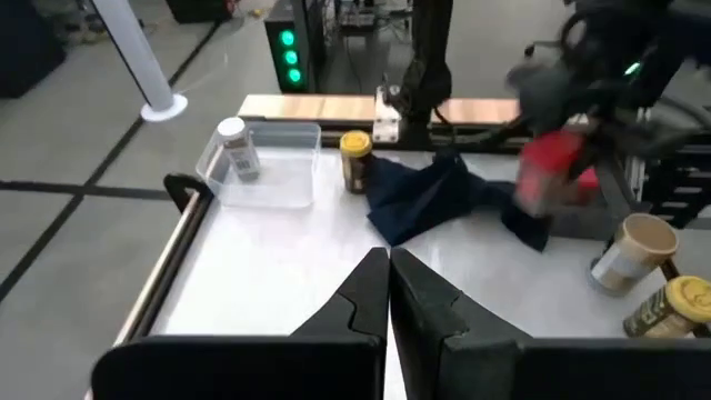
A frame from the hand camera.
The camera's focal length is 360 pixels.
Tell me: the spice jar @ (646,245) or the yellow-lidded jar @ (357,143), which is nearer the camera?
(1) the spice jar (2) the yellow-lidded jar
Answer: (1) the spice jar
